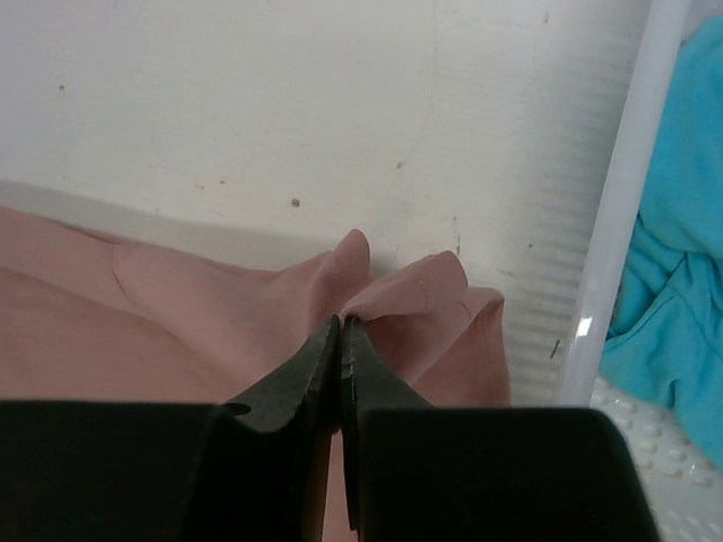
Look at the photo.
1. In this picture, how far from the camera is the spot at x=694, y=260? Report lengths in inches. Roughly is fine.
The depth is 9 in.
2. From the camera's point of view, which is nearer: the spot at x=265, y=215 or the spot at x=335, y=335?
The closer one is the spot at x=335, y=335.
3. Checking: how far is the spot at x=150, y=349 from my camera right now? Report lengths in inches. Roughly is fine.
That's 12 in.
